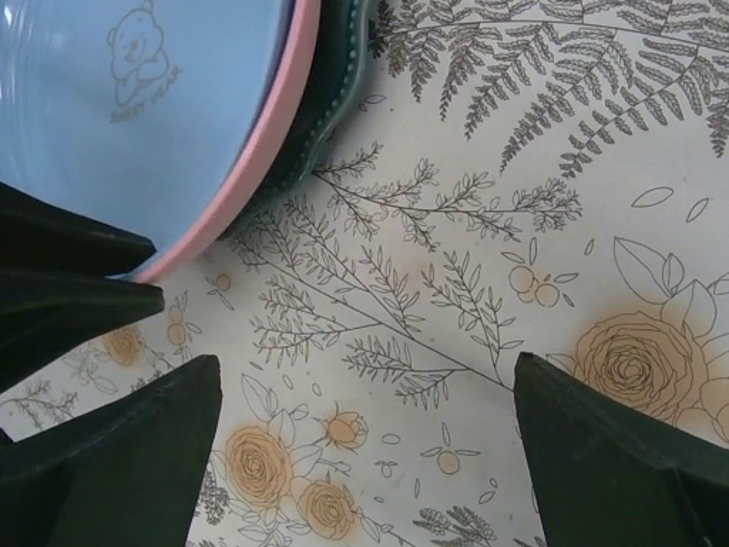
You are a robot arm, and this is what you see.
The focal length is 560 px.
The spot at (93, 269) or the spot at (147, 151): which one is nearer the camera? Return JSON.
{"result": "spot at (93, 269)"}
What's the camera's distance to the spot at (457, 120)? Answer in meters. Return JSON.
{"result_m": 0.209}
Quick one: depth of the spot at (375, 19)? Answer in meters. Return JSON.
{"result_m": 0.224}
